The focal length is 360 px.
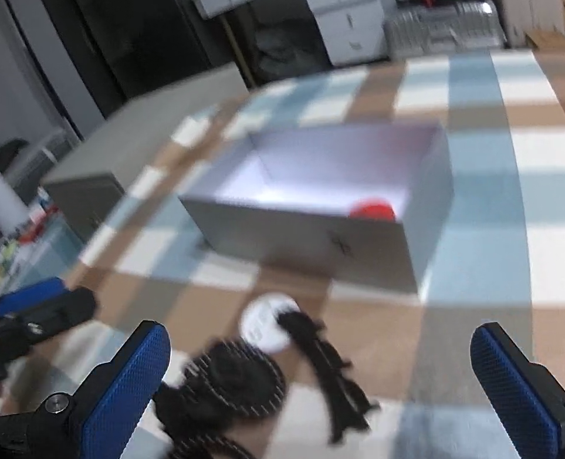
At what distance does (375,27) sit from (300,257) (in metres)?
1.59

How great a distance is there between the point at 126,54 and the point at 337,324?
2496 millimetres

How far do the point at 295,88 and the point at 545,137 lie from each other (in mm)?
409

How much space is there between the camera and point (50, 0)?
6.332 ft

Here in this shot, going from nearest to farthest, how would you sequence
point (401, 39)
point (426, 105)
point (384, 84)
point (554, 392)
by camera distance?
point (554, 392) < point (426, 105) < point (384, 84) < point (401, 39)

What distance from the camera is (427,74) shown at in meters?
0.43

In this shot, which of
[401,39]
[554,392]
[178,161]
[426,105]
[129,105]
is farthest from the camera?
[401,39]

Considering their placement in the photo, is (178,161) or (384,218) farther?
(178,161)

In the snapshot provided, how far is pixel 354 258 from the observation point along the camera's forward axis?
0.21 metres

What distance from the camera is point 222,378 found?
0.17m

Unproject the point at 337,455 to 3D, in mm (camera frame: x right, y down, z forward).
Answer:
(24, 113, 153)

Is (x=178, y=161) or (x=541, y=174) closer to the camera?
(x=541, y=174)

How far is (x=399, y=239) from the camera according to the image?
174mm

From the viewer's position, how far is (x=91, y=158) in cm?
61.3

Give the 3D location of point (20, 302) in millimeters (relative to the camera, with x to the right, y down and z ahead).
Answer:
(-187, 52, 203)

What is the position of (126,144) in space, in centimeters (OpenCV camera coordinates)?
(-26.8, -14.0, 56.4)

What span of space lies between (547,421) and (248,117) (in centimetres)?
54.1

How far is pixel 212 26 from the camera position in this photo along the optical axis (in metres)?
1.85

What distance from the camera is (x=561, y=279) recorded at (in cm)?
16.3

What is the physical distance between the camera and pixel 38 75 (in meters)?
2.48

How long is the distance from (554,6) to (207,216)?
162.2 cm

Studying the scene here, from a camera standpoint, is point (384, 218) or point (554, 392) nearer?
point (554, 392)

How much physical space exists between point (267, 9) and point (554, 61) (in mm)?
2027
